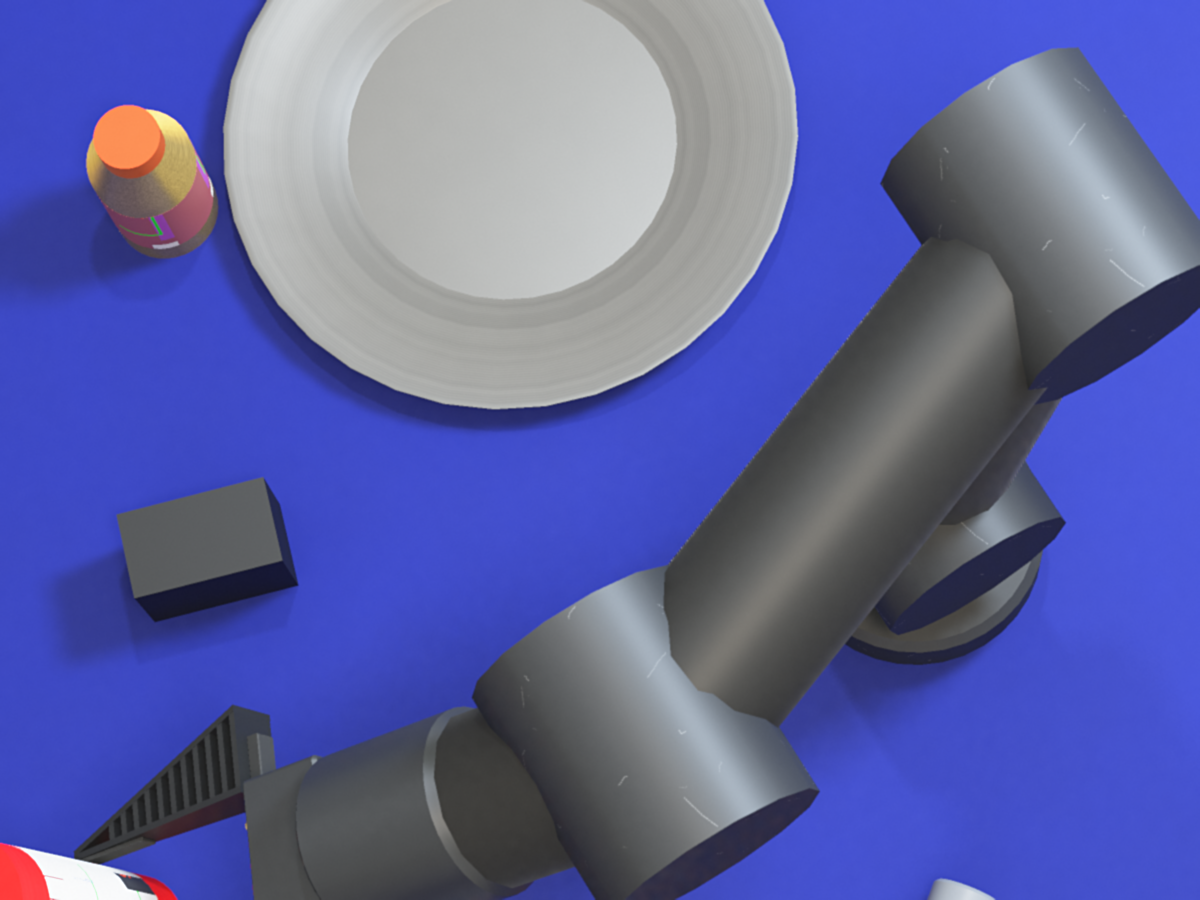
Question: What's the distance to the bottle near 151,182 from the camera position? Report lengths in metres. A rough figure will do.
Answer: The picture puts the bottle near 151,182 at a depth of 1.7 meters.

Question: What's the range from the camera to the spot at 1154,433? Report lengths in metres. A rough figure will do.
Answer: The spot at 1154,433 is at a depth of 1.7 meters.

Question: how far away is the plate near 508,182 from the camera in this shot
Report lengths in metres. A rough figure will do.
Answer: Measured from the camera, the plate near 508,182 is 1.7 meters away.

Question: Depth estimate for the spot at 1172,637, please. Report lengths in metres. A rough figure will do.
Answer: The camera sees the spot at 1172,637 at a depth of 1.6 meters.

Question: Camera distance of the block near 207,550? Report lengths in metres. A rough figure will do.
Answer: The block near 207,550 appears at a camera distance of 1.6 meters.

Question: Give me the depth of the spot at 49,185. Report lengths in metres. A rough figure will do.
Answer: Seen from the camera, the spot at 49,185 lies at a depth of 1.7 meters.

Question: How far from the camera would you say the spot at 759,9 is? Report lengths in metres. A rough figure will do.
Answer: Relative to the camera, the spot at 759,9 sits at a depth of 1.7 meters.

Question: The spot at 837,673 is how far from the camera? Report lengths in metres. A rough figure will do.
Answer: Looking through the camera, the spot at 837,673 is about 1.7 meters away.

